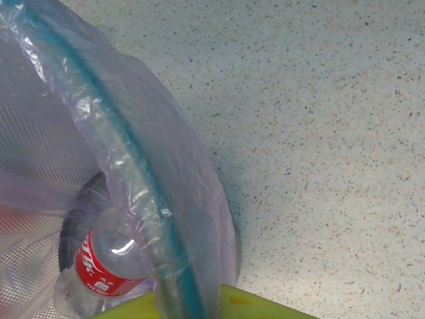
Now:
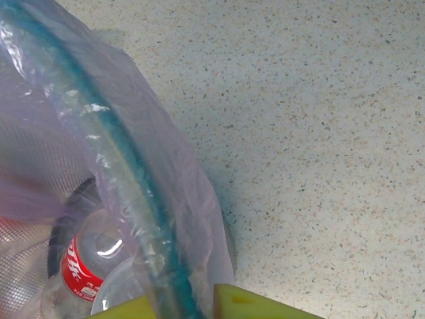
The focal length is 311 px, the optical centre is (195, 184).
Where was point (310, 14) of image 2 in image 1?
[290, 0]
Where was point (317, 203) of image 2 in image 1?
[303, 185]
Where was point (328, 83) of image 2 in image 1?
[309, 67]
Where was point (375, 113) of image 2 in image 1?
[356, 95]
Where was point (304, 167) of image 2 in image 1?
[289, 151]
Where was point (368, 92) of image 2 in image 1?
[349, 74]
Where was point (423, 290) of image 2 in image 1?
[408, 265]
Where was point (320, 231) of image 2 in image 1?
[306, 212]
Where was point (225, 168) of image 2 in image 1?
[213, 156]
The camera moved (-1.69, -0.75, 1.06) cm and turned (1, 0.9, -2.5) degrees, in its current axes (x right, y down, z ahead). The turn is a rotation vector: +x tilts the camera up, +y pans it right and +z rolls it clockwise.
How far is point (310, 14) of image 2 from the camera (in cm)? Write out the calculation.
Same point in image 1: (290, 0)
Lens distortion: small
With the camera's turn undone = (290, 0) rotated by (-1, -0.9, 2.5) degrees = (291, 12)
Parallax in x = 291 - 310 = -19 px
Pixels from centre = 291 - 195 = 96 px
Depth = (focal length * move right - pixels from centre * move ahead) / parallax = (311 * (-1.69) - 96 * 1.06) / (-19) = (-525.59 - 101.76) / (-19) = -627.35 / (-19) = 33.0 cm
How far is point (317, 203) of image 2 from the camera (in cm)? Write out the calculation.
Same point in image 1: (303, 185)
Lens distortion: small
With the camera's turn undone = (303, 185) rotated by (-1, -0.9, 2.5) degrees = (297, 195)
Parallax in x = 297 - 317 = -20 px
Pixels from centre = 297 - 195 = 102 px
Depth = (focal length * move right - pixels from centre * move ahead) / parallax = (311 * (-1.69) - 102 * 1.06) / (-20) = (-525.59 - 108.12) / (-20) = -633.71 / (-20) = 31.7 cm
